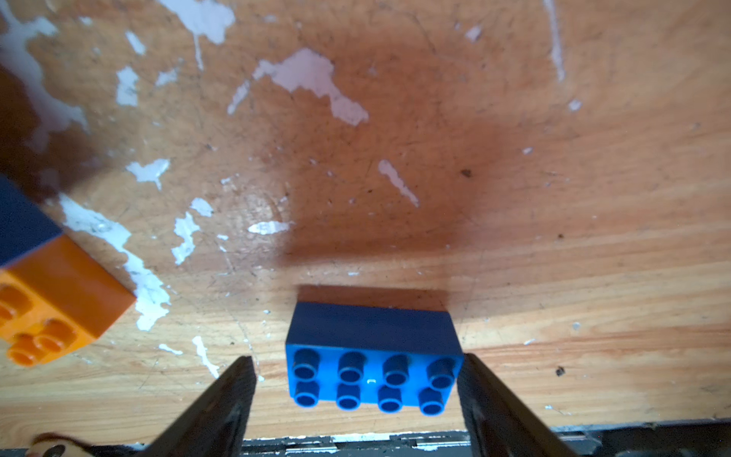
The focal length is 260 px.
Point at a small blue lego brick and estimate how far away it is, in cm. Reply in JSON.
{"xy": [384, 357], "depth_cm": 9.0}
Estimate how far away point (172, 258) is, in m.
0.098
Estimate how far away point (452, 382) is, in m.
0.090
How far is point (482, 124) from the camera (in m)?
0.074
